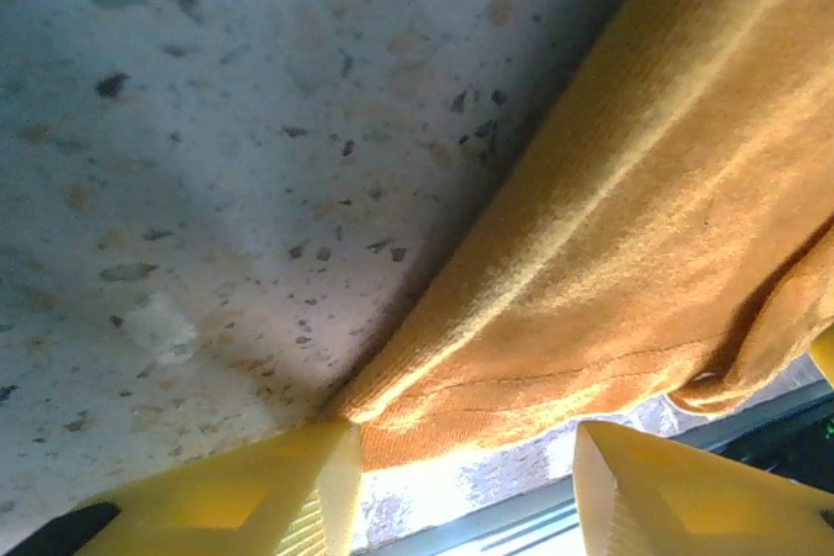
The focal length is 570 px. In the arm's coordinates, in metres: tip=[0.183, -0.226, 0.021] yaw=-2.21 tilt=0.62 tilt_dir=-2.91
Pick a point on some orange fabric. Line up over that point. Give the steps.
Orange fabric: at (718, 181)
Going straight down, the gripper lands at: (441, 402)
Offset right in the picture ≈ 0.048 m
Offset up in the picture ≈ 0.033 m
Picture right, in the arm's axes = (cos(yaw), sin(yaw)) = (cos(-2.21), sin(-2.21)) = (-0.597, -0.803)
Picture up, in the arm's axes = (-sin(yaw), cos(yaw)) = (0.803, -0.597)
Move = offset right × picture right + offset up × picture up = 0.048 × (-0.597, -0.803) + 0.033 × (0.803, -0.597) = (-0.002, -0.058) m
New position = tip + move = (0.183, -0.226) + (-0.002, -0.058) = (0.181, -0.284) m
Distance to move = √((-0.002)² + (-0.058)²) = 0.058 m
Lined up to begin with (within 0.02 m)? 0.058 ≥ 0.02, so no
